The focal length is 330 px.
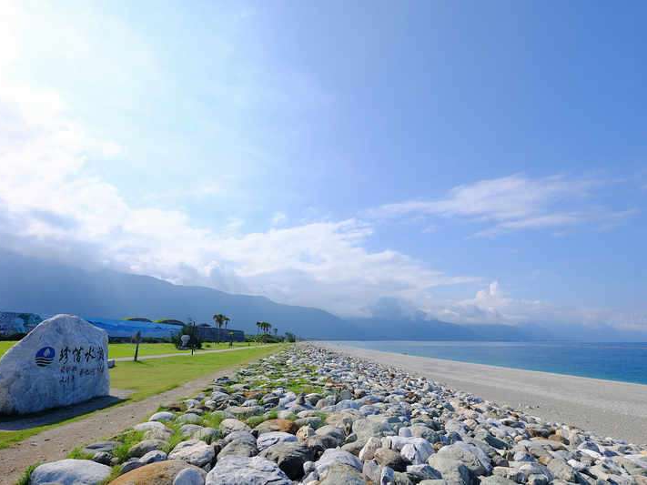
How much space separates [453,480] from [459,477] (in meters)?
0.15

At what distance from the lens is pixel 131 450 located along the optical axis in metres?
5.68

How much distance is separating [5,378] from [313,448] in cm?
880

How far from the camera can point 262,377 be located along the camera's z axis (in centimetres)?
1630

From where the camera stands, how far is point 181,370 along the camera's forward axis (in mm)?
20258

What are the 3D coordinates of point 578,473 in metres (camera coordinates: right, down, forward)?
(4.58, 4.17, 5.78)

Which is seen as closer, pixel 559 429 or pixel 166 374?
pixel 559 429

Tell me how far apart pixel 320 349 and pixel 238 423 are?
55.2 m

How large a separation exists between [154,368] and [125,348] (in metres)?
24.9

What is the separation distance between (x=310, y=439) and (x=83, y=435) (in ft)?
16.8

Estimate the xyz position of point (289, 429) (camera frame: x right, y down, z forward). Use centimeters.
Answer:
(-70, 404, 713)

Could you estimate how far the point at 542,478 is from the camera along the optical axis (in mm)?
5437

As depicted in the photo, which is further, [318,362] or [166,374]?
[318,362]

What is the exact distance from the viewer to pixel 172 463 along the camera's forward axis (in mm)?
4801

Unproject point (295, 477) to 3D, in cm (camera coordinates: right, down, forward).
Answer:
(-42, 365, 515)

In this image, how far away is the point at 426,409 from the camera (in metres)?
11.3

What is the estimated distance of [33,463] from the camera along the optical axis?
577cm

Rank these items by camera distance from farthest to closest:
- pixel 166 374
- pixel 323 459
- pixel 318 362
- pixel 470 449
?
1. pixel 318 362
2. pixel 166 374
3. pixel 470 449
4. pixel 323 459

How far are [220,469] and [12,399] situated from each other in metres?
8.05

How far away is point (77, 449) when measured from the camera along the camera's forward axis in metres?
6.08

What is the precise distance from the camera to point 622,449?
30.5ft

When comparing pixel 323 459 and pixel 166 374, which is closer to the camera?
pixel 323 459

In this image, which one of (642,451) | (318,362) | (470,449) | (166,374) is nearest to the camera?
(470,449)
